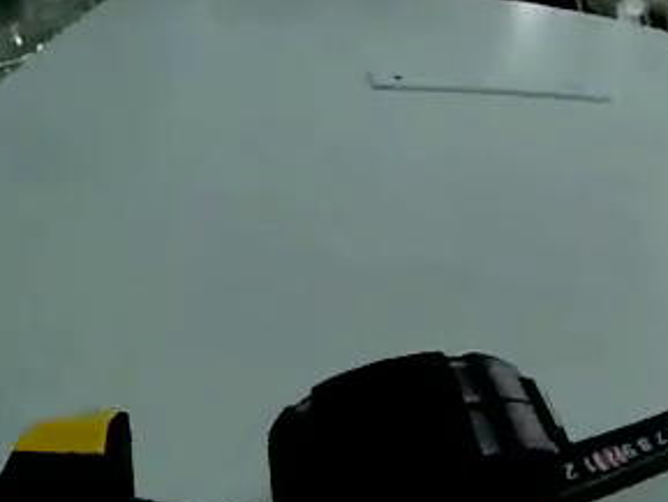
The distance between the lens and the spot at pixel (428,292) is 25.8 cm.
